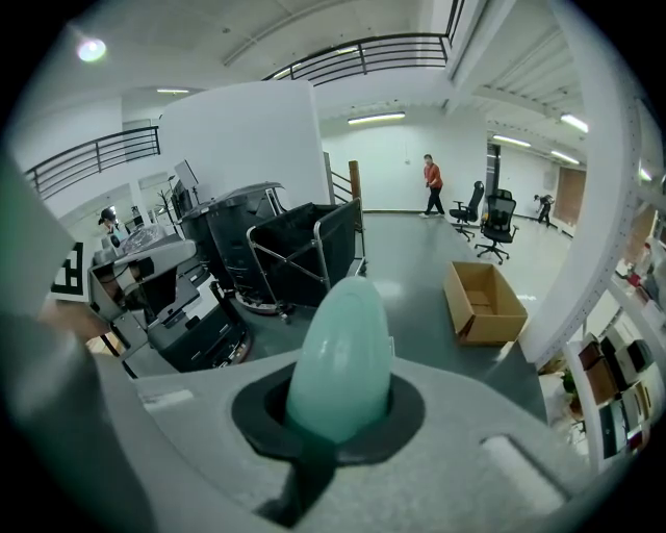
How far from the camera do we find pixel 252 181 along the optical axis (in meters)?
1.55

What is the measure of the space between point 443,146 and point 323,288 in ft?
13.26

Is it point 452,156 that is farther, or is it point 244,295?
point 452,156

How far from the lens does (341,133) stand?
316.0 centimetres

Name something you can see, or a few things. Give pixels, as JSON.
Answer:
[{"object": "open cardboard box", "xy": [485, 302]}]

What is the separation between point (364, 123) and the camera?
9.410ft

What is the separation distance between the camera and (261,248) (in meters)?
0.90

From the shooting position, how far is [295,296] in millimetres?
1076

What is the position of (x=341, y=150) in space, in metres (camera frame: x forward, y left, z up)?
(3.386, -0.200, 2.939)

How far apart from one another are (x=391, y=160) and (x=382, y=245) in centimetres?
243.5

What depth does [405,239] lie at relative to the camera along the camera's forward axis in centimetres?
232.2

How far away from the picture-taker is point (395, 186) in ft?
11.22

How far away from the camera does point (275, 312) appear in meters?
1.30

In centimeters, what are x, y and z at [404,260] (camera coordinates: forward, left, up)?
(182.4, -85.8, 9.3)

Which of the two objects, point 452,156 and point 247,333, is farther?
point 452,156

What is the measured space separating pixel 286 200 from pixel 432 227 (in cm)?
268.8

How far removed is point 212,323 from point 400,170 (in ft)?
13.86

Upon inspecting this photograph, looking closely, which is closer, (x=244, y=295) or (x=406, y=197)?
(x=244, y=295)
